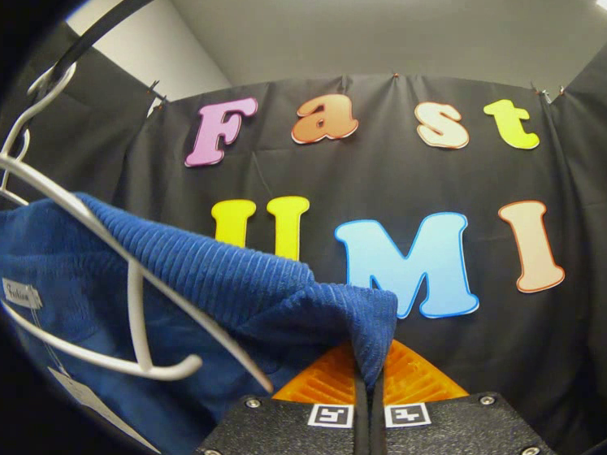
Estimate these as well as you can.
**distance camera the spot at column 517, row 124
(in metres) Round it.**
0.62 m

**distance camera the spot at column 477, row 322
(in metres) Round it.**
0.49 m

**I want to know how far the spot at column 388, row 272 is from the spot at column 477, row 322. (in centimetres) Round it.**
28 cm

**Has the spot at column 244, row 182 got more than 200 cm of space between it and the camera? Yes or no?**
no

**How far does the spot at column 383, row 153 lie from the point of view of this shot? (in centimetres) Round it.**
70 cm

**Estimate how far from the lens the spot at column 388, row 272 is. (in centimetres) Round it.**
59 cm

